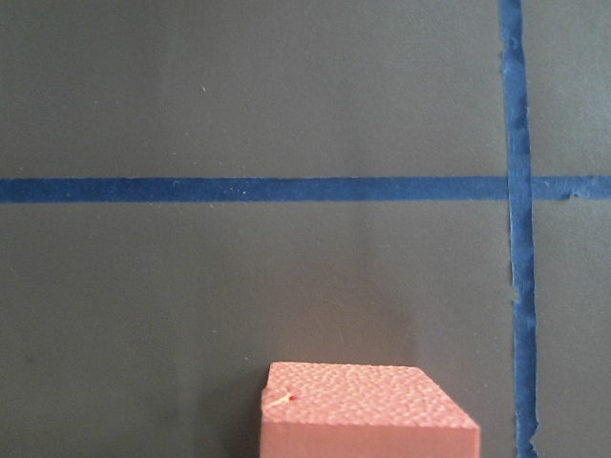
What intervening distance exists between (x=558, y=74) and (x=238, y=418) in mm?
193

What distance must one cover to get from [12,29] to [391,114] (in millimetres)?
158

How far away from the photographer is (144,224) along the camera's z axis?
0.177 m

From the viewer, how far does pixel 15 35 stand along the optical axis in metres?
0.179

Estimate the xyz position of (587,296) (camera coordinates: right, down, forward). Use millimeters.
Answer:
(116, 27, 182)

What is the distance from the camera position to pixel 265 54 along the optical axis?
0.597ft

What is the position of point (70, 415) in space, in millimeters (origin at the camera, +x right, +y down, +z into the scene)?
(-92, 72, 173)

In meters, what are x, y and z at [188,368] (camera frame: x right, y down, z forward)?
(-0.046, 0.054, 0.175)

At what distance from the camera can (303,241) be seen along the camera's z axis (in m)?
0.179

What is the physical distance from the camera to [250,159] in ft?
0.590

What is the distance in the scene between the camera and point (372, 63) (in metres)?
0.183

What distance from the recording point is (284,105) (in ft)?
0.595

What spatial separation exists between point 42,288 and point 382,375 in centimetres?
13.6

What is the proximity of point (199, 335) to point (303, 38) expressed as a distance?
128 millimetres

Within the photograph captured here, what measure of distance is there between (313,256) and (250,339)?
4.1 centimetres

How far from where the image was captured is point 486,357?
180 millimetres

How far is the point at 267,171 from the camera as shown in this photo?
0.180 metres

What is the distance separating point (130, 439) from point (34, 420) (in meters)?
0.038
